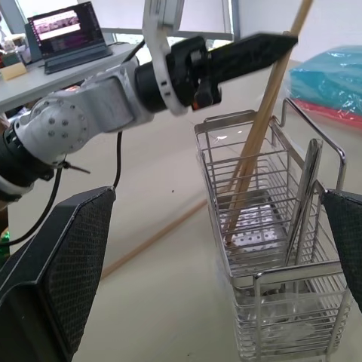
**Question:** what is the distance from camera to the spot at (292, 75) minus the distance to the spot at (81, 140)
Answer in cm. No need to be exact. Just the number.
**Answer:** 27

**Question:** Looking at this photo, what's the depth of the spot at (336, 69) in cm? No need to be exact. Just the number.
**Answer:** 53

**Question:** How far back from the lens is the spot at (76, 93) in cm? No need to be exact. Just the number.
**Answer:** 27

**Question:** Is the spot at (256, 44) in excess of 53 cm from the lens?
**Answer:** no

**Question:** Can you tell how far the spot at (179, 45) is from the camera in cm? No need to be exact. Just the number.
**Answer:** 26

